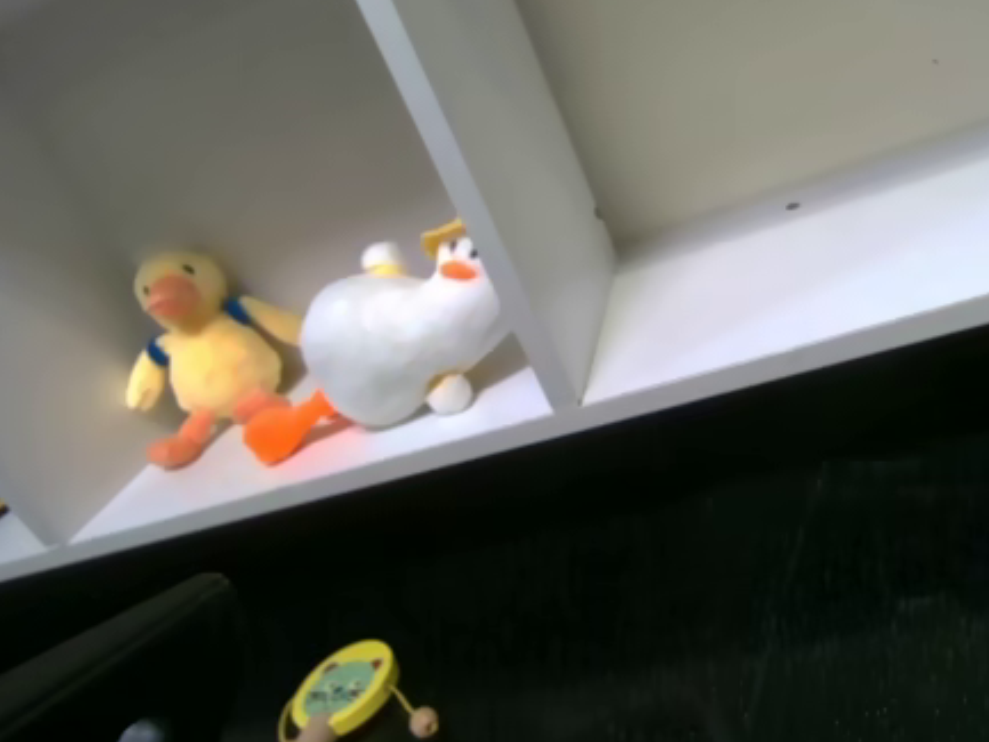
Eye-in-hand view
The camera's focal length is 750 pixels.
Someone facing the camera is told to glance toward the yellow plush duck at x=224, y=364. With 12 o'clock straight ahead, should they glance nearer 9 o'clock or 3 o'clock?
3 o'clock.
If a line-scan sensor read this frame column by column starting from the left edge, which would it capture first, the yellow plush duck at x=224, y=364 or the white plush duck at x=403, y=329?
The yellow plush duck.
